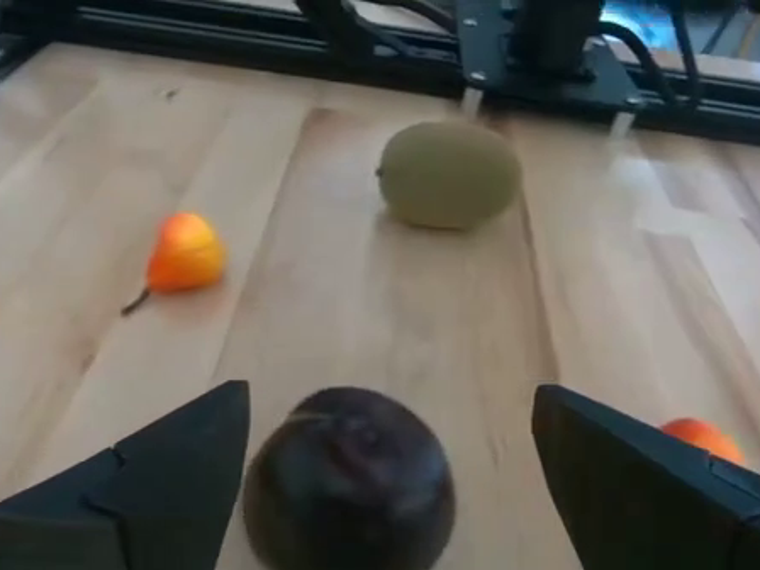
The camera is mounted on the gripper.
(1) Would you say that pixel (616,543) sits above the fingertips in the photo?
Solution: No.
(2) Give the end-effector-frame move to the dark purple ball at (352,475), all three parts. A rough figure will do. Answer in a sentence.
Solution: Seen from the gripper's frame, the fingertips reach the dark purple ball at (352,475) by moving 1 cm to the left, 3 cm down and 1 cm forward.
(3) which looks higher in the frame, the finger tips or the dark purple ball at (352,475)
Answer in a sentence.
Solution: The finger tips are higher in the frame.
